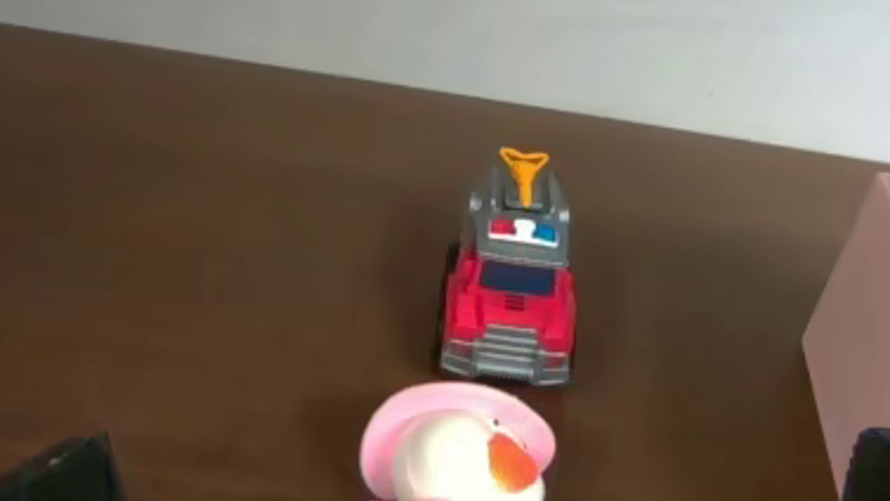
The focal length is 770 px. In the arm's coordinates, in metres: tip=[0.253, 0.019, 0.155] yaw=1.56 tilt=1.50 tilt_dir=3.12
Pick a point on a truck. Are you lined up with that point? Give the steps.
Truck: pixel (511, 277)
Spot straight below the gripper: below the picture
Error right in the picture ≈ 0.025 m
Error up in the picture ≈ 0.196 m
Picture right, in the arm's axes = (cos(yaw), sin(yaw)) = (cos(1.56), sin(1.56)) = (0.011, 1.000)
Picture up, in the arm's axes = (-sin(yaw), cos(yaw)) = (-1.000, 0.011)
Move = error right · picture right + error up · picture up = 0.025 · (0.011, 1.000) + 0.196 · (-1.000, 0.011) = (-0.196, 0.027) m
Target = tip + move = (0.253, 0.019) + (-0.196, 0.027) = (0.057, 0.046) m
Distance to move = √((-0.196)² + 0.027²) = 0.198 m
Lined up (within 0.02 m)? 0.198 ≥ 0.02, so no
